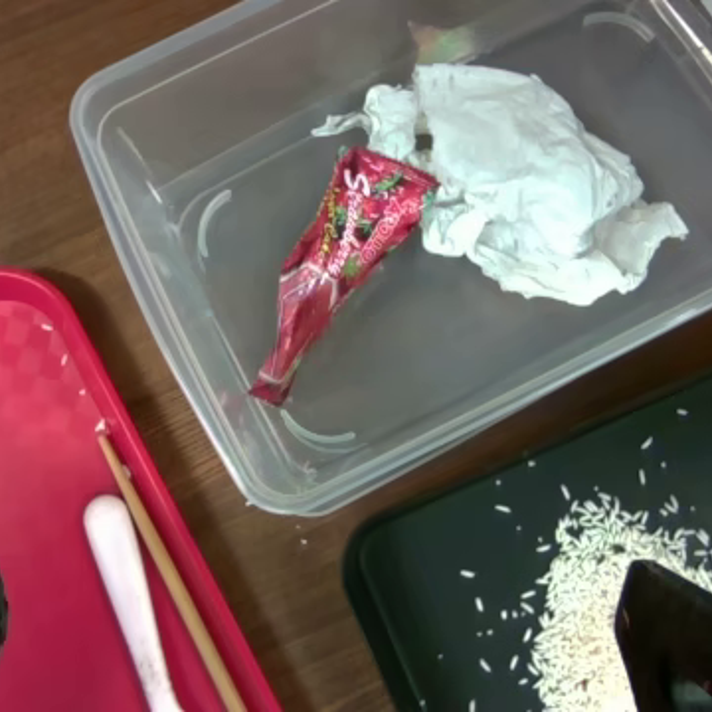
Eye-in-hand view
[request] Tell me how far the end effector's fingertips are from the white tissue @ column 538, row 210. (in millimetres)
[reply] 226
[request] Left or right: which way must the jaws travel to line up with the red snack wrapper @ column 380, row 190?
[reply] right
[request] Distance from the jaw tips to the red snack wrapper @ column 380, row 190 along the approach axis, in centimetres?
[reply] 25.0
